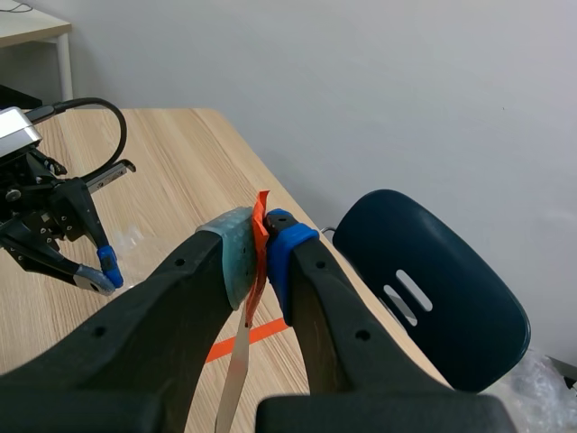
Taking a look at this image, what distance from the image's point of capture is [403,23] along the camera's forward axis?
937 mm

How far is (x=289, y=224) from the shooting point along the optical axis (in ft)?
0.371

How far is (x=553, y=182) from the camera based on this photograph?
1.086m

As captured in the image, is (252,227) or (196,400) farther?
(196,400)

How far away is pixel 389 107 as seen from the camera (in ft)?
3.513

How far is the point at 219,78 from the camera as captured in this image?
1.141 metres

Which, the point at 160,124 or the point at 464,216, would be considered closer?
the point at 160,124

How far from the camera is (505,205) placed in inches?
45.91

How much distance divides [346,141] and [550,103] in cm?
57.6

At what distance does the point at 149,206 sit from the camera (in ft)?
2.105

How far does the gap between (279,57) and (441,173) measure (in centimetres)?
63.3

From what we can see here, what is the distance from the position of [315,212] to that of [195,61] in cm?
66.7

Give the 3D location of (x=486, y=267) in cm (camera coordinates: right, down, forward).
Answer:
(37.7, 10.4, 68.6)

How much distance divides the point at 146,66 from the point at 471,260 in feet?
3.735

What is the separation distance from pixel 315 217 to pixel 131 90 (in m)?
0.811

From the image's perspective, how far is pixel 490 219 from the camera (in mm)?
1207

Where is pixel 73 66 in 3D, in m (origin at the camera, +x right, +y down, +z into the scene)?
(-0.789, -0.530, 1.245)

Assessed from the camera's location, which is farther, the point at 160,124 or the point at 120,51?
the point at 120,51

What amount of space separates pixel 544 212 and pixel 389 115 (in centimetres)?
61.0

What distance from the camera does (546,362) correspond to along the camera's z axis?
4.810 ft

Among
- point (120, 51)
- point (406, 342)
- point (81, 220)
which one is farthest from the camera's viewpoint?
point (120, 51)

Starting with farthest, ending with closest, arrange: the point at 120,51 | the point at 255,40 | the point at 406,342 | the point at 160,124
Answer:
the point at 120,51 > the point at 255,40 > the point at 160,124 > the point at 406,342

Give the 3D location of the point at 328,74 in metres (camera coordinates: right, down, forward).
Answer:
(0.104, -0.421, 1.056)
